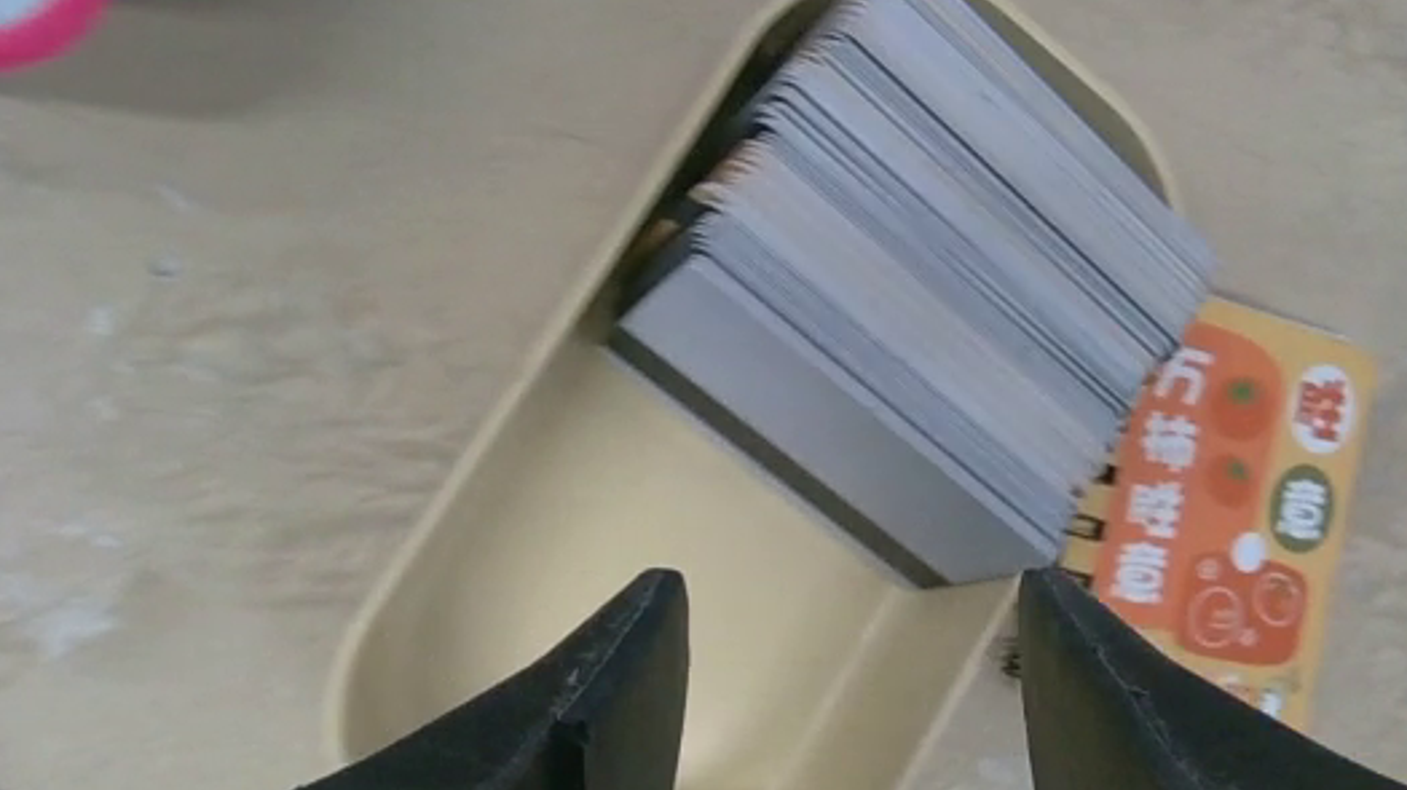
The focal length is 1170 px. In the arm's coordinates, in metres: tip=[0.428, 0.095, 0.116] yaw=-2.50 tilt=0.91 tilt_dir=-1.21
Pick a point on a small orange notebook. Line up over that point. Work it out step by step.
Small orange notebook: pixel (1207, 531)
Spot straight below the gripper: (693, 526)
Error right in the image: about 0.121 m
Error up in the image: about -0.004 m
Image right, in the arm's axes = (cos(yaw), sin(yaw)) = (cos(-2.50), sin(-2.50)) = (-0.801, -0.598)
Image up, in the arm's axes = (-sin(yaw), cos(yaw)) = (0.598, -0.801)
Move = error right * image right + error up * image up = 0.121 * (-0.801, -0.598) + (-0.004) * (0.598, -0.801) = (-0.099, -0.069) m
Target = tip + move = (0.428, 0.095) + (-0.099, -0.069) = (0.329, 0.026) m
Length of the move = sqrt((-0.099)^2 + (-0.069)^2) = 0.121 m
Lined up before the move (within 0.02 m)? 0.121 >= 0.02, so no
